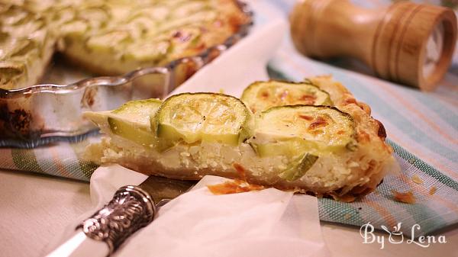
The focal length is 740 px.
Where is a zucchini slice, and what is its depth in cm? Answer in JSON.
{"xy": [302, 130], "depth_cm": 30.9}
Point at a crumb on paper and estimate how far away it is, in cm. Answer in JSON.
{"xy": [233, 187], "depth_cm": 31.4}
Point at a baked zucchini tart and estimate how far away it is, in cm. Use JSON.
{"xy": [254, 138], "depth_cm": 31.0}
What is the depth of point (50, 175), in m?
0.341
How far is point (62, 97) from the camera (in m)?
0.365
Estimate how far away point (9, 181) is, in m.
0.338
